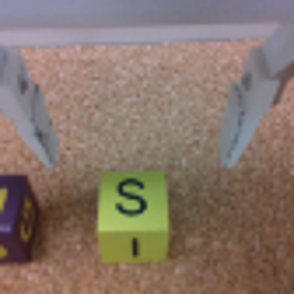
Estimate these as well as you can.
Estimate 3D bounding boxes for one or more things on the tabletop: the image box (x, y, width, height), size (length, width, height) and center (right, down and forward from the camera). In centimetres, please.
1. yellow-green letter cube: [98, 172, 70, 90], [3.5, 3.4, 3.5], [-0.7, 3.8, 19.4] cm

